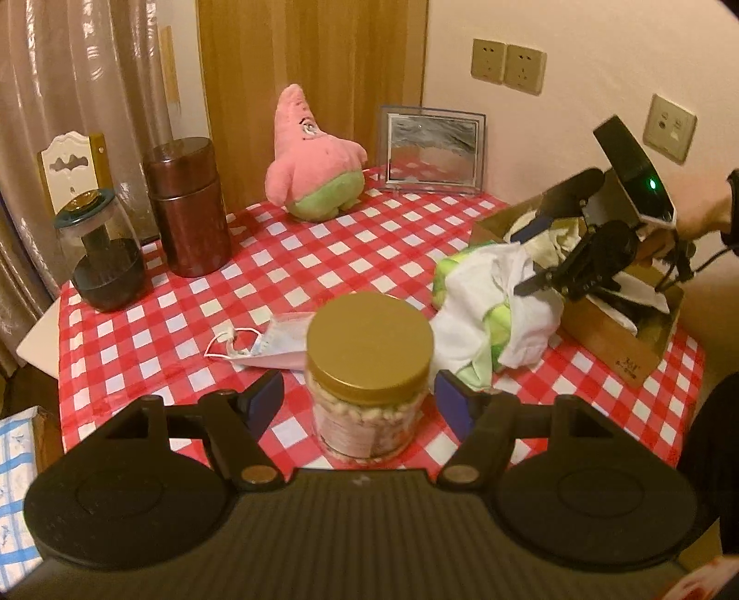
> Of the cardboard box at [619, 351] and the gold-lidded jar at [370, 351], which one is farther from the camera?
The cardboard box.
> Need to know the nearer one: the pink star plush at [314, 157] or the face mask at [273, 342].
The face mask.
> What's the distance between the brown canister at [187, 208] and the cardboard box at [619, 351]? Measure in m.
0.609 metres.
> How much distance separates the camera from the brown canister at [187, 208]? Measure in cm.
43.0 centimetres.
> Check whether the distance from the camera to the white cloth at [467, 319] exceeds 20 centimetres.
Yes.
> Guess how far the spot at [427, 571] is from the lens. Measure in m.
0.035 metres.
